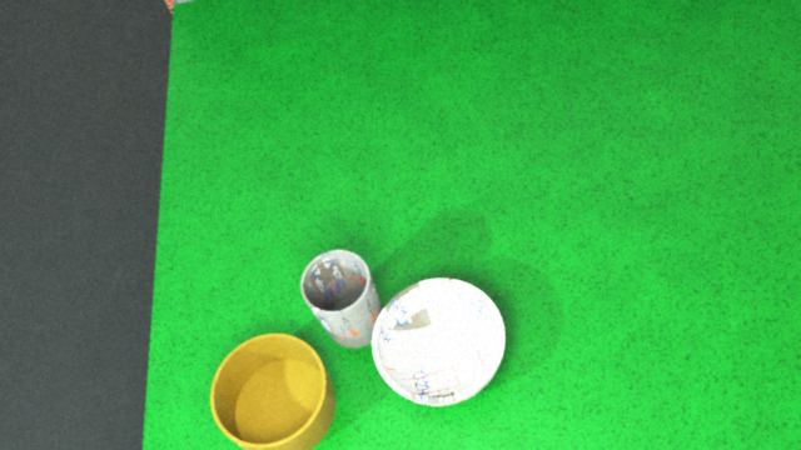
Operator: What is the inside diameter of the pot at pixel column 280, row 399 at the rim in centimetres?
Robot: 12.7
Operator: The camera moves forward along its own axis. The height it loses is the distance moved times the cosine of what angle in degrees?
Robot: 31
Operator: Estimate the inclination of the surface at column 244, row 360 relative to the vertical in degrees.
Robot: 3
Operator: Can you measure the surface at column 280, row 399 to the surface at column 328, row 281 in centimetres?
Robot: 15.2
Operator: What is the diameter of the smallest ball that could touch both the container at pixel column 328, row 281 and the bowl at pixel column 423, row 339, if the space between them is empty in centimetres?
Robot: 0.7
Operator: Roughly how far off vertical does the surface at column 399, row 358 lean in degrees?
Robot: 51
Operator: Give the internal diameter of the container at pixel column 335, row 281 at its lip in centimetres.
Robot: 7.5
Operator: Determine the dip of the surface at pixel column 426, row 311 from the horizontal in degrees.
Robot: 43
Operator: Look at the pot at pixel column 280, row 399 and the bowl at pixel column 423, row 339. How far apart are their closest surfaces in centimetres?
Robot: 5.7
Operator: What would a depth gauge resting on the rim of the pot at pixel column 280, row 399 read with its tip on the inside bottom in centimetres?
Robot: 6.5
